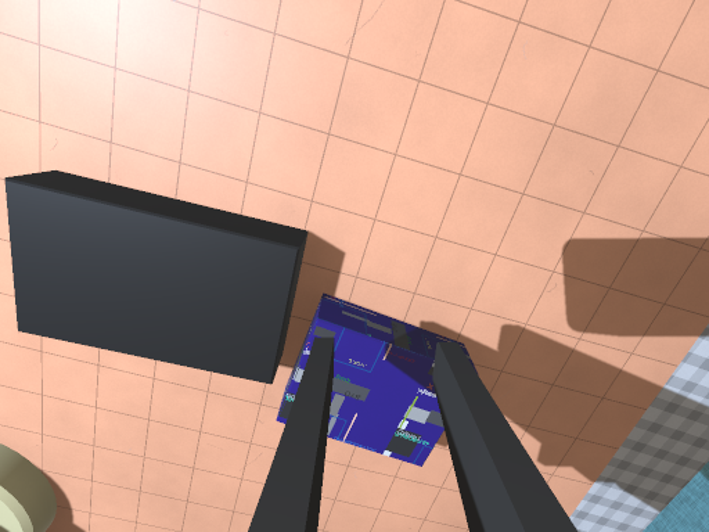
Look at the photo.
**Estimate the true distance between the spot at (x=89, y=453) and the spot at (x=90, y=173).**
Around 16.1 cm.

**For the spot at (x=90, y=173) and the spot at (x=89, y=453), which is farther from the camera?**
The spot at (x=89, y=453).

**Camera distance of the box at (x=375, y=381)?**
Around 16.0 cm.

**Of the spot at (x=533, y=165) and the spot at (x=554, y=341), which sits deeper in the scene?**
The spot at (x=554, y=341).

